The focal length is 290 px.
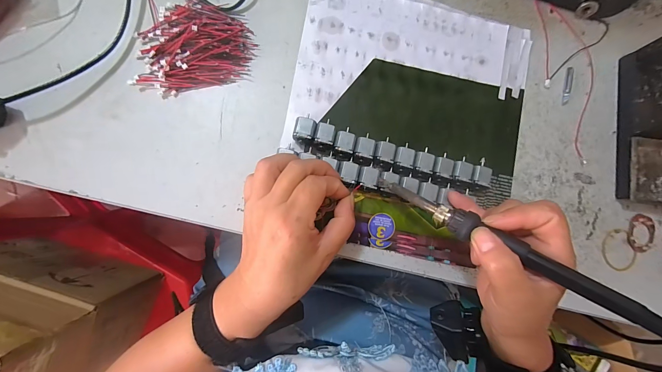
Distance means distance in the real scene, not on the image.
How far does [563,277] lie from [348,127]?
7.84 inches

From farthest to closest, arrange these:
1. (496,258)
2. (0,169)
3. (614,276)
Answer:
(614,276), (0,169), (496,258)

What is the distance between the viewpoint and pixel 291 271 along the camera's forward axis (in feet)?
0.69

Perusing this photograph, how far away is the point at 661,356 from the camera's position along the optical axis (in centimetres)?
106.2

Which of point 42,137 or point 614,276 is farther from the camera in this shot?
point 614,276

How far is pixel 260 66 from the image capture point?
283 millimetres

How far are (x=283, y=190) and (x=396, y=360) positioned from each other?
15.2 centimetres

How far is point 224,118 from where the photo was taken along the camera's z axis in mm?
276

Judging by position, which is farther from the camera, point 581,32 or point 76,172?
point 581,32

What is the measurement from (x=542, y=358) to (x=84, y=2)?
505mm

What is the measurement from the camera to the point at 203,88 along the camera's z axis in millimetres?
275

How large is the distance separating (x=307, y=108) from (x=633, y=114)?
0.36 meters

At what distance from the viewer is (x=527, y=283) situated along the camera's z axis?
0.631ft

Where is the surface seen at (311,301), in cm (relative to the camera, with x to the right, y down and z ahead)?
(-2.5, 14.7, 36.9)

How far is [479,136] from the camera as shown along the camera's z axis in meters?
0.30

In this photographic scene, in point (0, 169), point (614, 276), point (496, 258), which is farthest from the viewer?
point (614, 276)

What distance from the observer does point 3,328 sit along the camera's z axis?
0.28 metres

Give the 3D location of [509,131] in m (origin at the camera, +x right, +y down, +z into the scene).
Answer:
(0.188, -0.058, 0.306)

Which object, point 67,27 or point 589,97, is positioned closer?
point 67,27

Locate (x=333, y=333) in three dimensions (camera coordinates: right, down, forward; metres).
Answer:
(0.003, 0.174, 0.340)

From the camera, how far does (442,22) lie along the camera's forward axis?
301mm

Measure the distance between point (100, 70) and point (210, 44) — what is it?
0.10 meters

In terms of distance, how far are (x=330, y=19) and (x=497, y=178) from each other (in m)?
0.23
